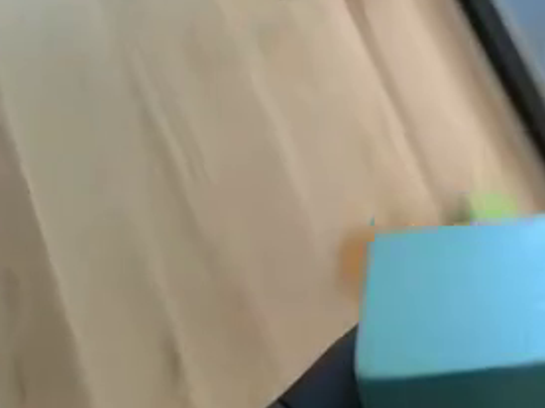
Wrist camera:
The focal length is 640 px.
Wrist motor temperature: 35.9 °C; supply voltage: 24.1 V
**Question:** Distance from camera to the teal cube at column 496, row 371: does it exceed 100 millimetres?
**Answer:** no

**Question:** How far is the spot at pixel column 30, row 98 from me, looking through this camera in mm?
**Answer:** 383 millimetres

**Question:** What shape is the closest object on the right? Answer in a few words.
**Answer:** Boxy, like a cube

**Question:** How much distance lies between the spot at pixel column 504, row 347 and the spot at pixel column 30, row 98, point to point in mm?
**Answer:** 357 millimetres

**Question:** What is the distance between the camera and the spot at pixel column 335, row 218 in mm?
**Answer:** 391 millimetres

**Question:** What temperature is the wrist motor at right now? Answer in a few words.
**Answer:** 35.9 °C

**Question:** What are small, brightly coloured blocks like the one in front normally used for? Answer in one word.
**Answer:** Stacking

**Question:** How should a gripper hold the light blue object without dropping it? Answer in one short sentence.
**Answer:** Grip it squarely on two opposite flat sides with gentle, even pressure.

